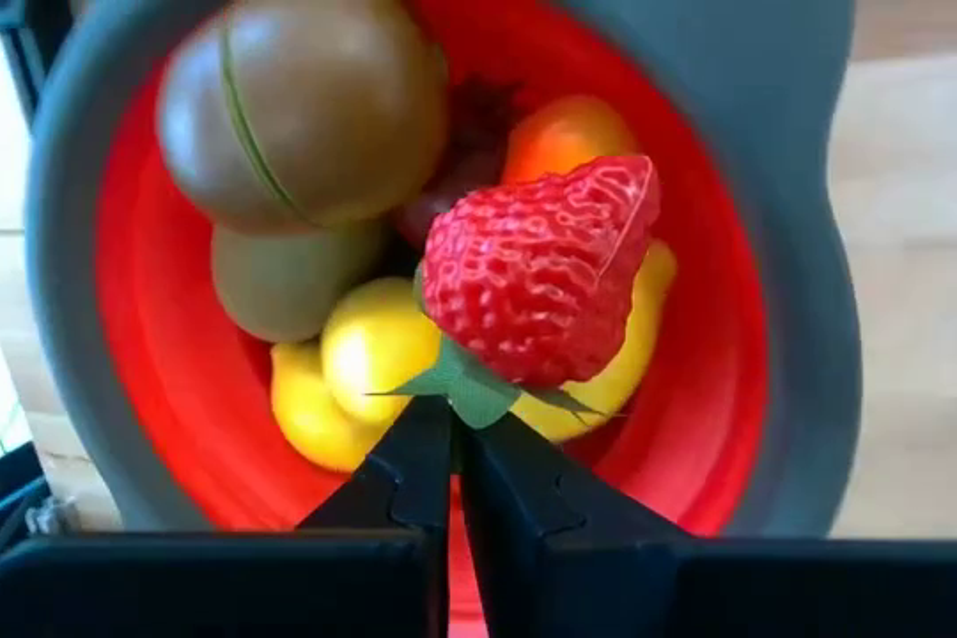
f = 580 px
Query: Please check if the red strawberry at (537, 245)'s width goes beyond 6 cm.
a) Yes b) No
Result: b)
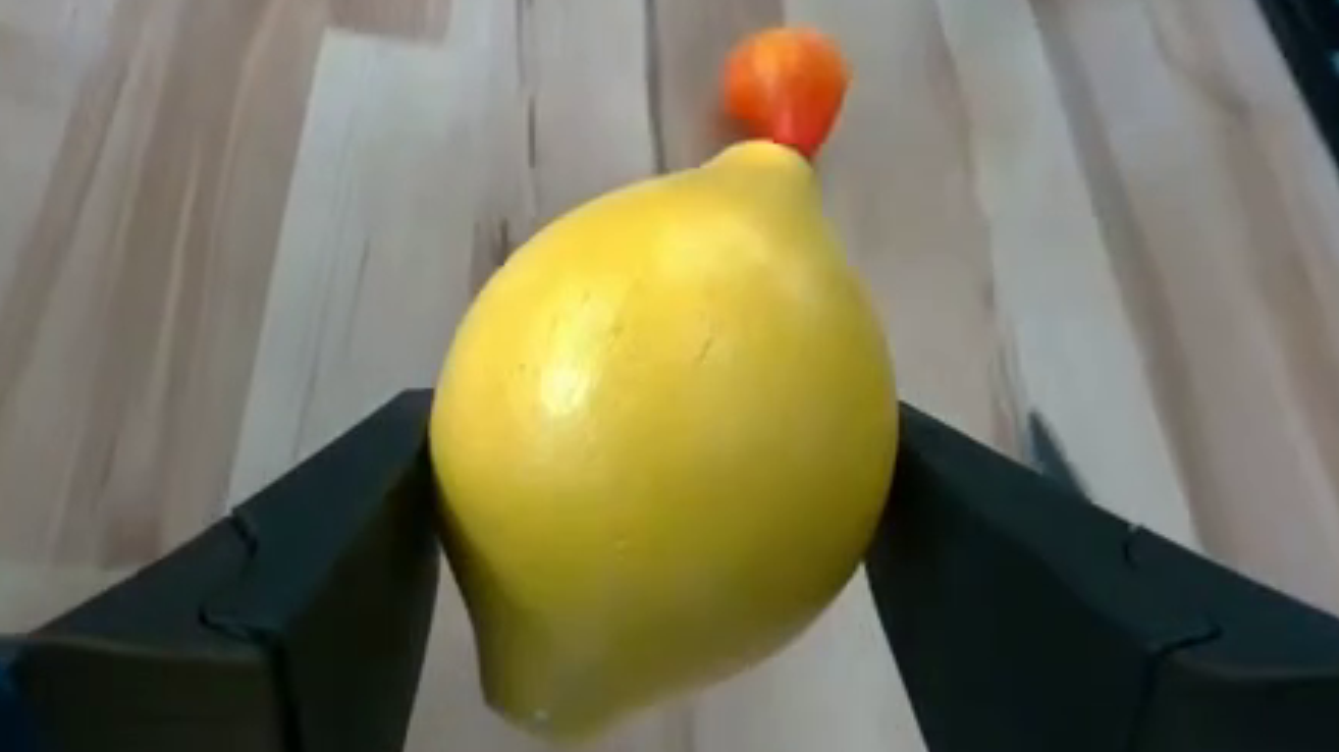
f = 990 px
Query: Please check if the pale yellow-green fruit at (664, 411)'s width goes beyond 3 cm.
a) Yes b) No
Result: a)
